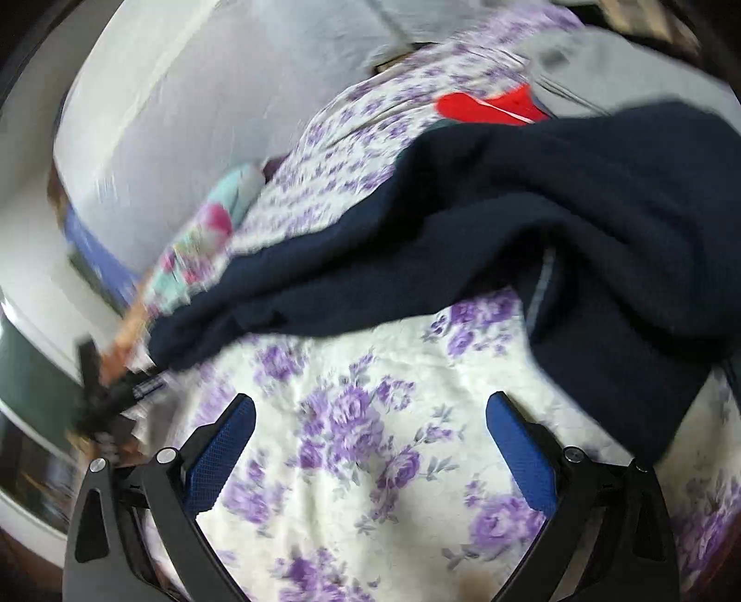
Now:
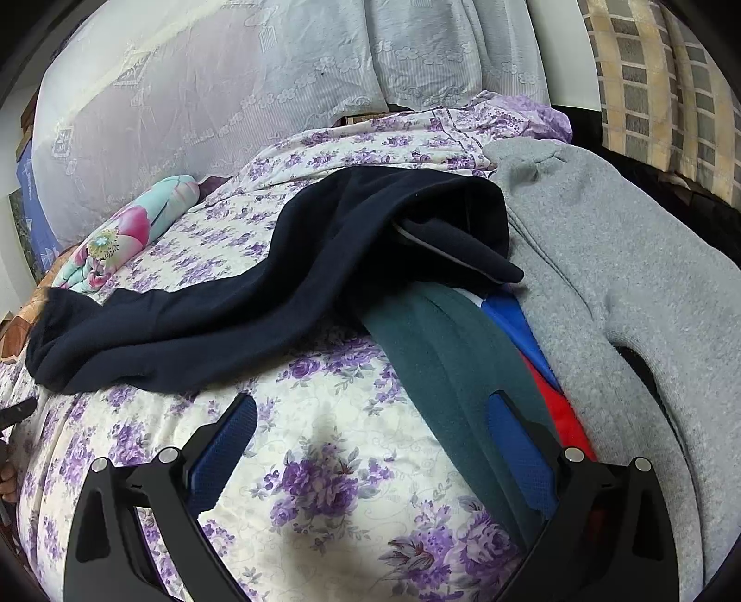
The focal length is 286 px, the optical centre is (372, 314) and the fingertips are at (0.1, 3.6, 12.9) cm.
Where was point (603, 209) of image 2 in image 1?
[625, 73]
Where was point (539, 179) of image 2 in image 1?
[568, 61]
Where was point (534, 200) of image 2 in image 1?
[572, 77]
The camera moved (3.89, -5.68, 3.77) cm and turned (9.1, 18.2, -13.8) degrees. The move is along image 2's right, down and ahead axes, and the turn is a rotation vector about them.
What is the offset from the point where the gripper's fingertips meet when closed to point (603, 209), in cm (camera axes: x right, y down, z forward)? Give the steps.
In image 1: (625, 73)
Lens distortion: too large to triangulate
Depth ~ 17.1 cm
Right of the camera ~ 19.7 cm
Down from the camera ~ -9.0 cm
From the fingertips = (right, down, depth) - fingertips = (19.7, -9.0, 17.1) - (0.1, 3.6, 12.9) = (19.6, -12.6, 4.2) cm
Would closing now pinch that exact spot? no
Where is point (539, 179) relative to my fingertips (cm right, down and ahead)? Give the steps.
In image 1: (568, 61)
Lens distortion: too large to triangulate
Depth ~ 21.1 cm
Right of the camera ~ 15.6 cm
Down from the camera ~ -12.6 cm
From the fingertips = (right, down, depth) - fingertips = (15.6, -12.6, 21.1) - (0.1, 3.6, 12.9) = (15.5, -16.2, 8.2) cm
Would closing now pinch that exact spot? no
